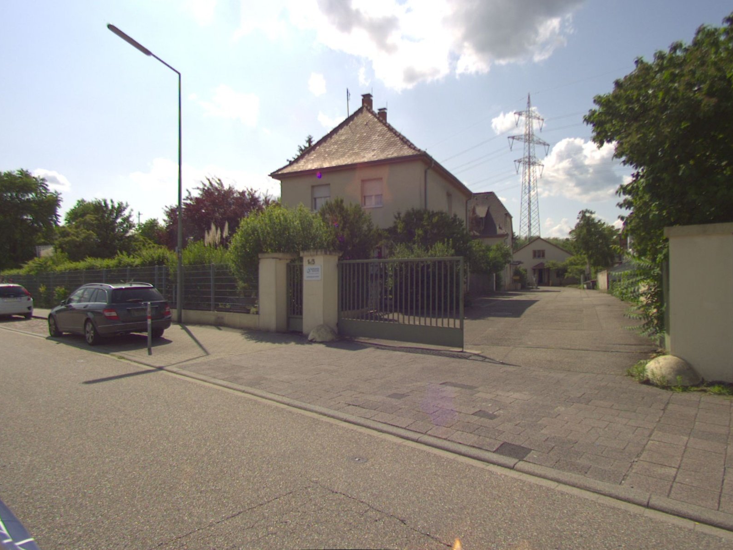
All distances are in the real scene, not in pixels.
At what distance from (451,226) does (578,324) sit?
788 centimetres

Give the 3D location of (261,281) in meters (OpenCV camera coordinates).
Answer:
(-2.92, 0.17, 12.65)

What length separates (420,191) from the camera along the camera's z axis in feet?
72.8

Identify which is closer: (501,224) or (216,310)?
(216,310)

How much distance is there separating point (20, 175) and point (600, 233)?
6061cm

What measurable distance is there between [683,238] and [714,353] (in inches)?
85.2

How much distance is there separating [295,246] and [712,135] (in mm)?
10369

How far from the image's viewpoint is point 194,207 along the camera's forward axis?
23.8 m

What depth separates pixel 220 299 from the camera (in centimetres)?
1649

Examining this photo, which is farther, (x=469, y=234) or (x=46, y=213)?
(x=46, y=213)

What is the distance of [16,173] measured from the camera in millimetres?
39072

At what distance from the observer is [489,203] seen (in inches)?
2187

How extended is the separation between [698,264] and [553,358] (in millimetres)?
2859

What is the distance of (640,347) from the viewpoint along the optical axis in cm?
1010

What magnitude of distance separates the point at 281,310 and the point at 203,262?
17.2 feet

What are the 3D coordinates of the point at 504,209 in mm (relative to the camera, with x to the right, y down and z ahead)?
(16154, -7430, 54161)

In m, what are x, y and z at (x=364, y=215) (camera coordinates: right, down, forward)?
(-0.06, -2.16, 16.98)

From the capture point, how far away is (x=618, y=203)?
714cm

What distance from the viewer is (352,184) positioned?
77.3 ft

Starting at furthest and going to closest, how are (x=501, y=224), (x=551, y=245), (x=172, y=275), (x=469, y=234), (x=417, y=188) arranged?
(x=551, y=245) > (x=501, y=224) > (x=417, y=188) > (x=469, y=234) > (x=172, y=275)

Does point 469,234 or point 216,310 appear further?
point 469,234

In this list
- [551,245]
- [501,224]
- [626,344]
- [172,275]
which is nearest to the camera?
[626,344]

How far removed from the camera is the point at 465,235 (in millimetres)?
20337
